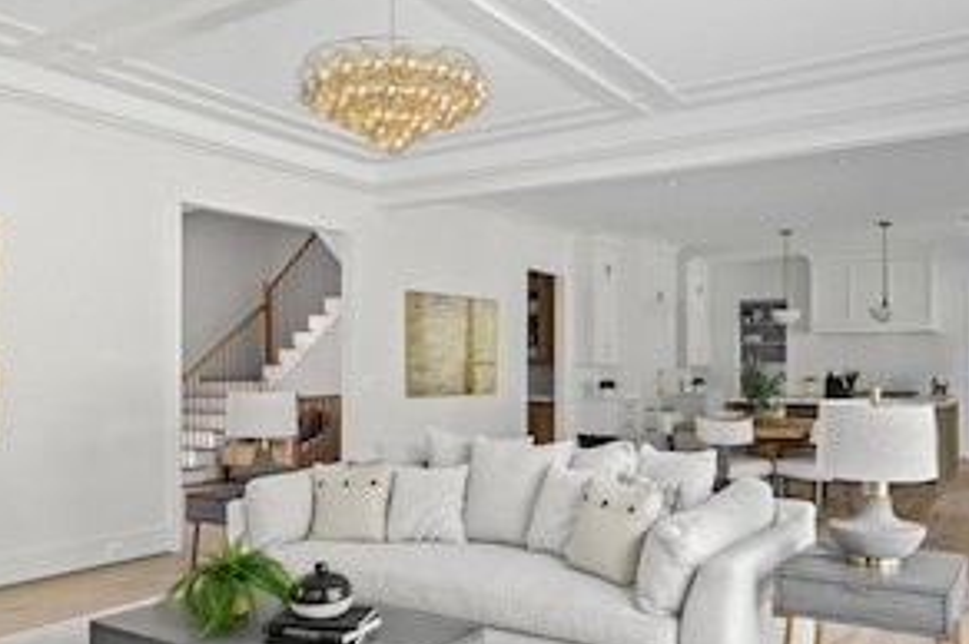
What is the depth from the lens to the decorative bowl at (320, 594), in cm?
275.8
